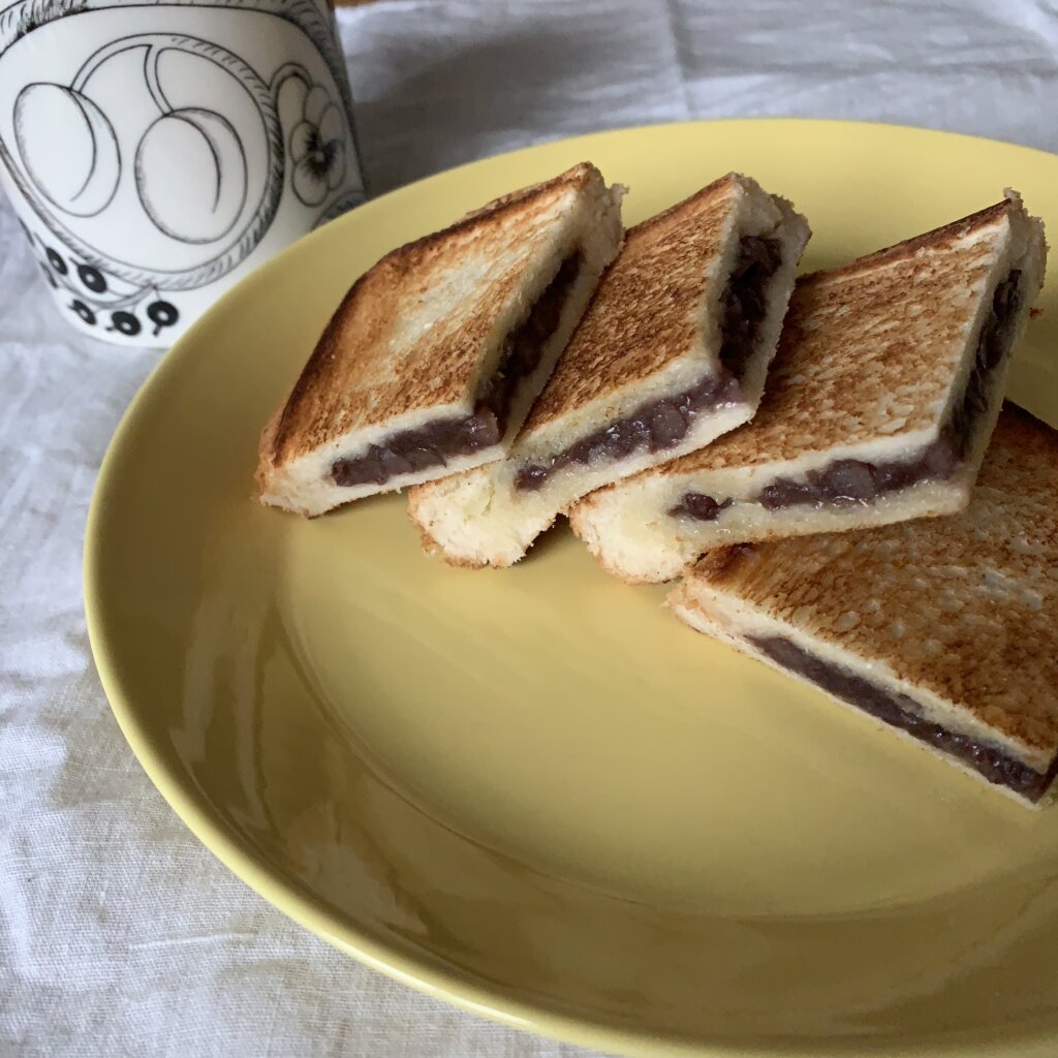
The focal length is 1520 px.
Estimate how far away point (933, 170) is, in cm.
34.1
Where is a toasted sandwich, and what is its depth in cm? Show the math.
Pixel: (849, 404)
Endpoints: (625, 578), (1045, 252)
Size in pixels = √((1045 - 625)² + (578 - 252)²) = 532 px
Real size ≈ 9.6 cm
Depth = focal length × real size / size in pixels = 1520 × 9.6 / 532 = 27.4 cm
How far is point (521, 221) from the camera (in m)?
0.314
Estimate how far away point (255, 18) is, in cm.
30.7
